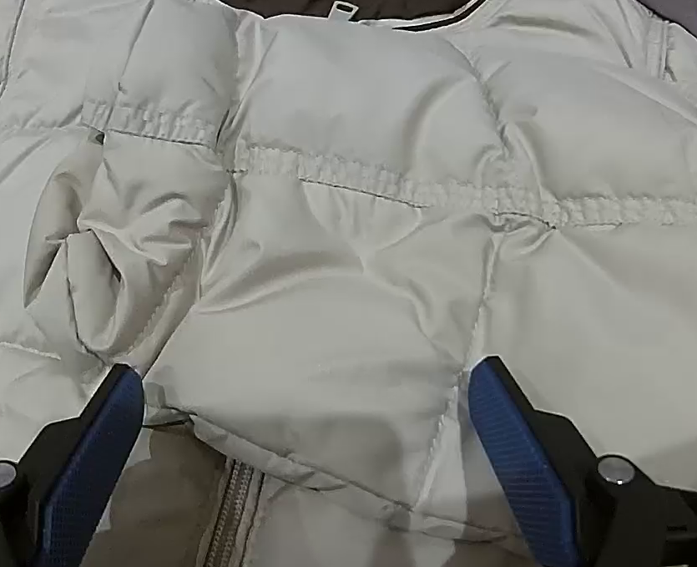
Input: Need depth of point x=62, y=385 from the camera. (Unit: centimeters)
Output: 12.8 cm
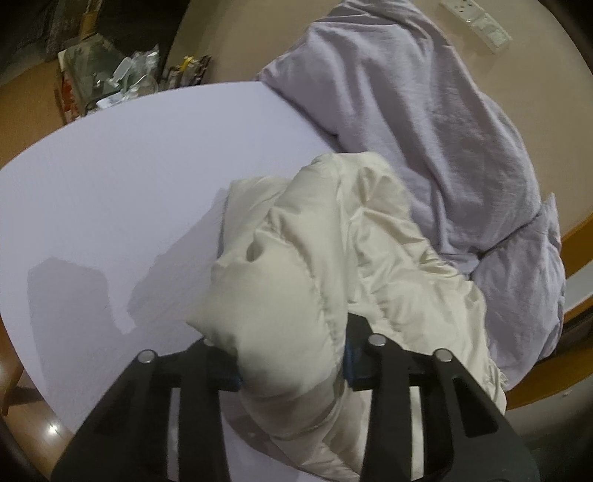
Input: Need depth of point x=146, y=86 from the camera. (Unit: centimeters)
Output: 47.7 cm
